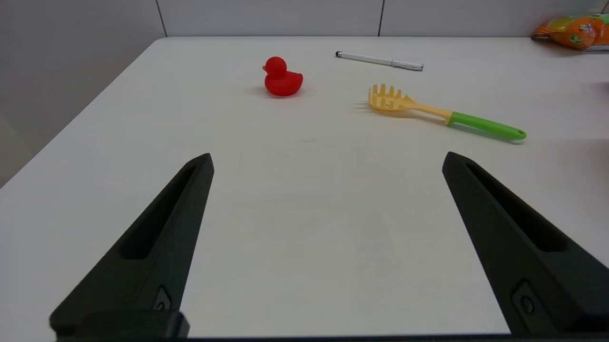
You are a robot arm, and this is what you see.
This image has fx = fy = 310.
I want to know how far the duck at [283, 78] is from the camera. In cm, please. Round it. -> 39
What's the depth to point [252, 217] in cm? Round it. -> 25
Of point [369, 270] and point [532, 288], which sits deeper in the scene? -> point [369, 270]
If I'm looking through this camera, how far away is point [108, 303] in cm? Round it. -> 6
